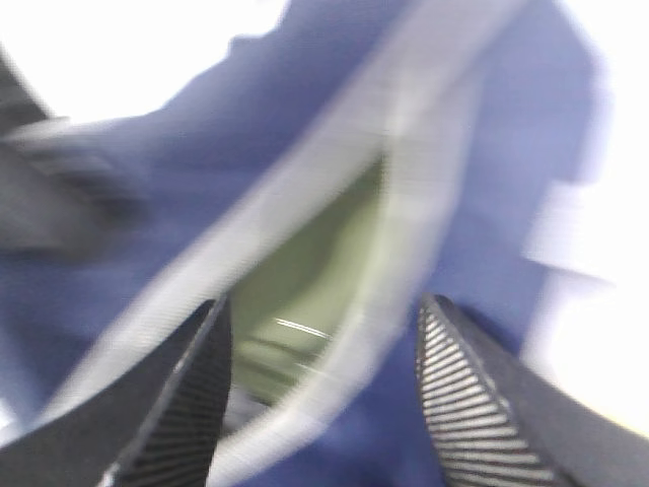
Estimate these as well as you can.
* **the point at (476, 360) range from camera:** 8.7 cm
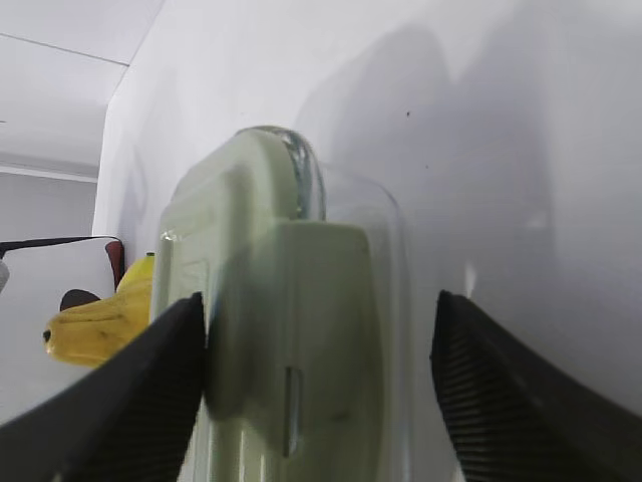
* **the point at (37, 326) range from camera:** 46.0 cm
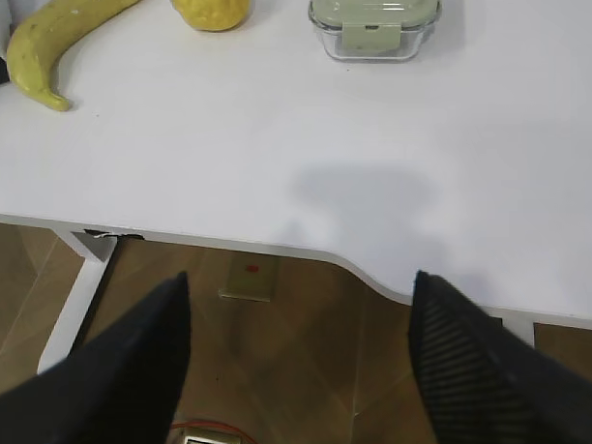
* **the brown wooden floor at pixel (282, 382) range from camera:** 109.2 cm
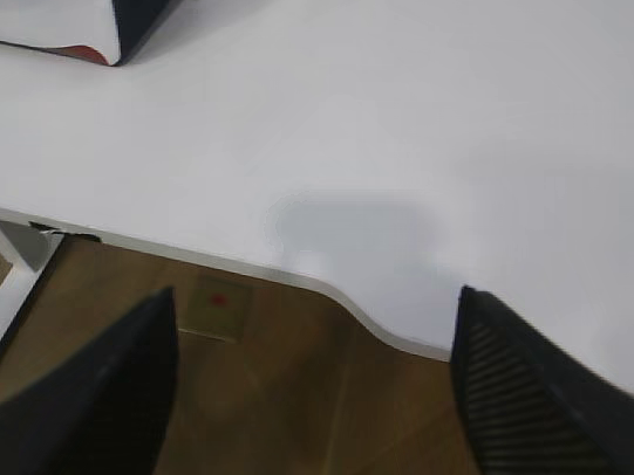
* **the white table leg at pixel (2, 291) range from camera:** 126.7 cm
